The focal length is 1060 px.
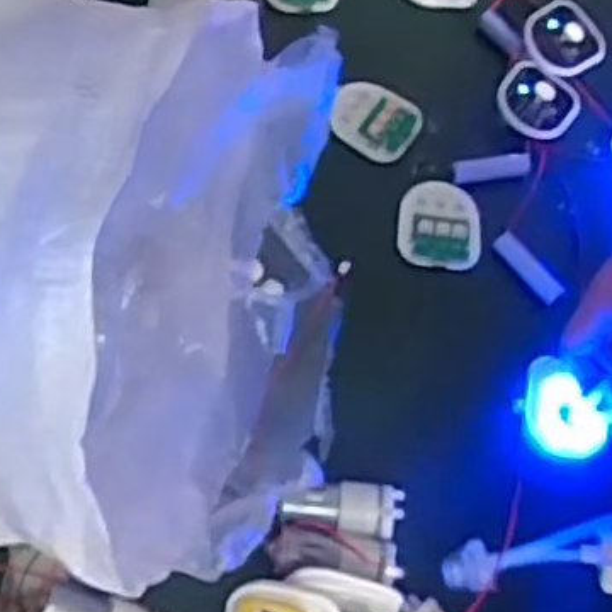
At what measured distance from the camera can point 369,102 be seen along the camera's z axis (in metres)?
0.684

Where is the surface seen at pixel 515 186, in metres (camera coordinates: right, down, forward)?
(0.134, -0.077, 0.673)

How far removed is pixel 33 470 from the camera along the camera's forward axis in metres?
0.408

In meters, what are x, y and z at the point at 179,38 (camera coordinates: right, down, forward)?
(-0.054, -0.115, 0.446)

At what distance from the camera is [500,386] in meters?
0.646

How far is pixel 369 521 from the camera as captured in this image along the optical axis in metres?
0.560

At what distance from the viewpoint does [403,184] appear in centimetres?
67.3

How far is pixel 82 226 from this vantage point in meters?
0.379

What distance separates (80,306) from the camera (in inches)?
15.03

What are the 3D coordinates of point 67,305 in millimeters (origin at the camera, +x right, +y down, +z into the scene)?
(-85, -1, 380)

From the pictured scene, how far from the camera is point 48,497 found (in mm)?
412

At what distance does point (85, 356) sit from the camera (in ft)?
1.279

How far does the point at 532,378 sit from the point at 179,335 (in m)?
0.205
